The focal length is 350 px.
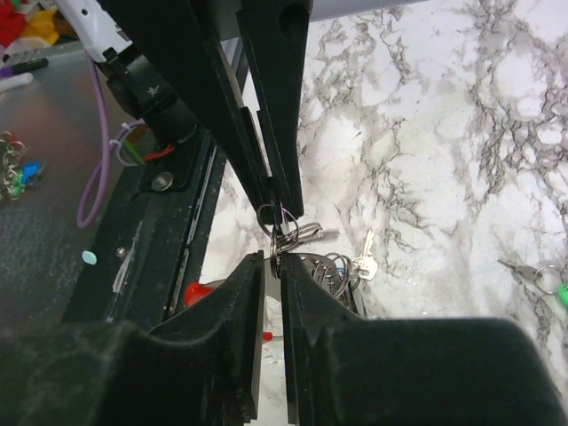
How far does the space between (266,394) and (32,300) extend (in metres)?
0.31

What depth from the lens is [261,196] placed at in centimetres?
12.9

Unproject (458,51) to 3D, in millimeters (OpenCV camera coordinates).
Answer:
(224, -215, 449)

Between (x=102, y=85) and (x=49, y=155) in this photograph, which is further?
(x=102, y=85)

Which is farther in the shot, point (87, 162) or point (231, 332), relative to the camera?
point (87, 162)

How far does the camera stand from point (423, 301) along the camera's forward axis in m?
0.30

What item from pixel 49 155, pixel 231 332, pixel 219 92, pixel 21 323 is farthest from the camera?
pixel 49 155

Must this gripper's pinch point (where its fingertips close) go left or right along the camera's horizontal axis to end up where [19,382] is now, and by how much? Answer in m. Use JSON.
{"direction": "left", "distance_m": 0.017}

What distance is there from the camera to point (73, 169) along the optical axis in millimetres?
517

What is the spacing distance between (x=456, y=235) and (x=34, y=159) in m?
0.62

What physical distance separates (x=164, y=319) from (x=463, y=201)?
322 mm

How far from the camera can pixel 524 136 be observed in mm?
358

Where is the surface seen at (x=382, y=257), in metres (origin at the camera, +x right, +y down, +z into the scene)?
(0.090, 0.040, 0.328)

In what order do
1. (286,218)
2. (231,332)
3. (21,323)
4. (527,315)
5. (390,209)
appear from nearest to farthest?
(231,332)
(286,218)
(527,315)
(390,209)
(21,323)

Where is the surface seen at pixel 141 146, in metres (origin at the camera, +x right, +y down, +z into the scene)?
(-0.211, -0.100, 0.503)

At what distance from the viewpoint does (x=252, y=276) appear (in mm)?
114

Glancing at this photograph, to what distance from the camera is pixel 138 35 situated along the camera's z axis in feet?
0.27

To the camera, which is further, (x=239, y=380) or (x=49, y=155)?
(x=49, y=155)

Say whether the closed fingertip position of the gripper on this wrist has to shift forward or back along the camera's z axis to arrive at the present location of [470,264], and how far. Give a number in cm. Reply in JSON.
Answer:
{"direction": "forward", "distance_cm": 15.5}

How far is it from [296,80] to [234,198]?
1.043ft

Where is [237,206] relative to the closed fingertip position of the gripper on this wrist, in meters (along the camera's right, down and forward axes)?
(-0.051, -0.030, 0.255)

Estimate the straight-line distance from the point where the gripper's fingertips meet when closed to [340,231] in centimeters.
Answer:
21.3

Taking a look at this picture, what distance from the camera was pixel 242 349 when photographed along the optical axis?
88 millimetres

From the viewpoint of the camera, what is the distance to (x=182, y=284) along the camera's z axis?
37.3 centimetres

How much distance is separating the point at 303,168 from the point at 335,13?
0.37 metres

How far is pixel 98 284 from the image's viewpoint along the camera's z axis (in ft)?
1.28

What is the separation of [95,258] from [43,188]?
0.19 meters
